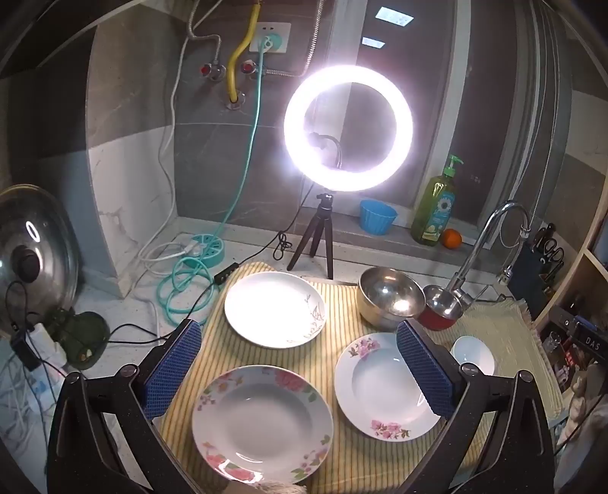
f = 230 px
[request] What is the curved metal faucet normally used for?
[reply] Dispensing water
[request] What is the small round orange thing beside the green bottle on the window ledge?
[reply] An orange fruit
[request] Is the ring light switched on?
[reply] Yes, the ring light is glowing brightly.
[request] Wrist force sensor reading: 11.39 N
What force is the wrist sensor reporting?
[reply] 11.39 N
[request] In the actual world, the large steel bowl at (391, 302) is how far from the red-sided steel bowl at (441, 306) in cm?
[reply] 13.8 centimeters
